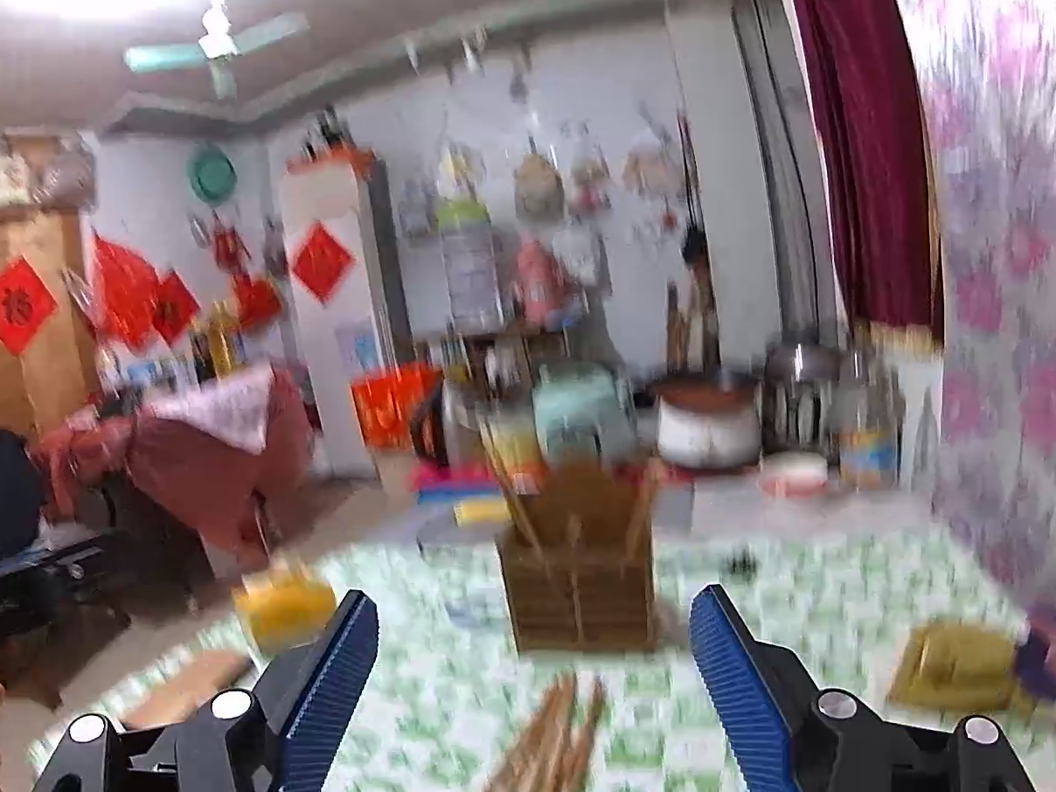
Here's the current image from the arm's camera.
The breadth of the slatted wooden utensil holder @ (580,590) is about 0.144 m.
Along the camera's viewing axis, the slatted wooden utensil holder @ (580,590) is 0.506 m out.
